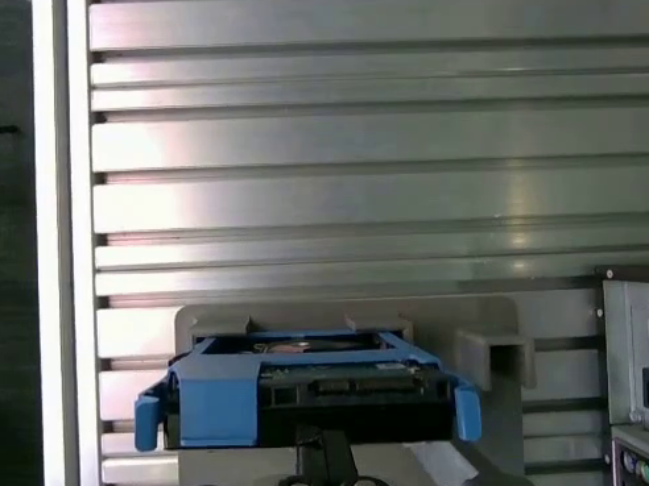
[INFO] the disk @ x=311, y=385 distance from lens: 18.0 centimetres
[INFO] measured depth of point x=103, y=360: 32.5 centimetres
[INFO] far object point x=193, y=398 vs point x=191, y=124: Point x=191, y=124
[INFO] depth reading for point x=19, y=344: 110.0 centimetres
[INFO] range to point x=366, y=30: 34.3 centimetres
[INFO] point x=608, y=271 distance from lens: 33.5 centimetres
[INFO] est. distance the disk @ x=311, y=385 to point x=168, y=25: 26.3 centimetres
